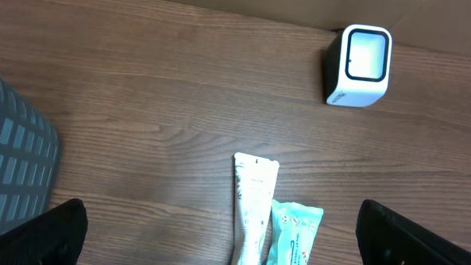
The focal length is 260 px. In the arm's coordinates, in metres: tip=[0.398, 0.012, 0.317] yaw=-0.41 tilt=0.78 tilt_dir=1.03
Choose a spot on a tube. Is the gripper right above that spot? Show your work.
Tube: pixel (297, 217)
Spot straight below the gripper: (191, 208)
Error right in the image: about 0.159 m
Error up in the image: about -0.013 m
Image right, in the arm's axes = (cos(yaw), sin(yaw)) = (cos(-0.41), sin(-0.41)) = (0.917, -0.399)
Image up, in the arm's axes = (-sin(yaw), cos(yaw)) = (0.399, 0.917)
Move = error right * image right + error up * image up = 0.159 * (0.917, -0.399) + (-0.013) * (0.399, 0.917) = (0.141, -0.075) m
Target = tip + move = (0.398, 0.012) + (0.141, -0.075) = (0.539, -0.063) m
Length of the move = sqrt(0.141^2 + (-0.075)^2) = 0.160 m
Lined up (within 0.02 m)? 0.160 >= 0.02, so no
